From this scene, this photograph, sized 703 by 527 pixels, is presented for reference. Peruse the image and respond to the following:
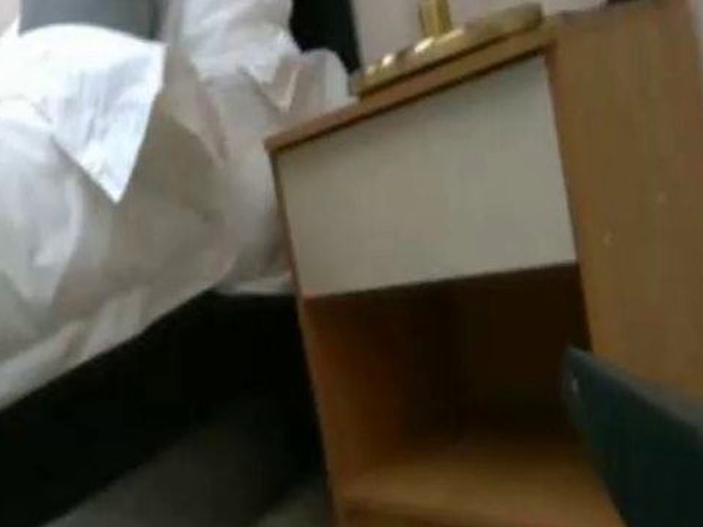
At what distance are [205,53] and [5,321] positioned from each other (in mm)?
499

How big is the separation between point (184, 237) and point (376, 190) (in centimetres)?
22.1

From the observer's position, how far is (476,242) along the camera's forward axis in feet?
2.507

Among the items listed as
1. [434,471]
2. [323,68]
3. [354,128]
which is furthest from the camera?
[323,68]

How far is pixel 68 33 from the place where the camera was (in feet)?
2.687

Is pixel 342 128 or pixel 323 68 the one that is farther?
pixel 323 68

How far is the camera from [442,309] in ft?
3.779

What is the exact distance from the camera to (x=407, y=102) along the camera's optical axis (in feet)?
2.564

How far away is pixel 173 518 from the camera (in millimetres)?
973

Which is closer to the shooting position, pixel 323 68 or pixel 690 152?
pixel 690 152

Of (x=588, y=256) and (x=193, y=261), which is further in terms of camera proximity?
(x=193, y=261)

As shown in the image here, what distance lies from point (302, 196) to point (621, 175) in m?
0.347

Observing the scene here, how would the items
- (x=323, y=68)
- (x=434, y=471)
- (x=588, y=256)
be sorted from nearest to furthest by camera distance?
(x=588, y=256) → (x=434, y=471) → (x=323, y=68)

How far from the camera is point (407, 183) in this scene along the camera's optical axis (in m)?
0.801

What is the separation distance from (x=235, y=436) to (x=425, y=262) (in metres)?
0.445

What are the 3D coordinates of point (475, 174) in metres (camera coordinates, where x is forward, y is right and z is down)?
(0.749, 0.116, -0.064)

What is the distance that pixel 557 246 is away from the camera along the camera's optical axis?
716 millimetres

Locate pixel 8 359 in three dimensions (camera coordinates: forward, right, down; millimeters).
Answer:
(690, -349, 73)

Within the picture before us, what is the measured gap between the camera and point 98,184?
2.516ft

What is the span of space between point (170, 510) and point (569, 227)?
586mm

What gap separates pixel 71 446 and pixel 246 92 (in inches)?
17.78

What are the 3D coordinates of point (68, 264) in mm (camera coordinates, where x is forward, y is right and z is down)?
(736, -300, 0)

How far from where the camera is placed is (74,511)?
2.658 ft
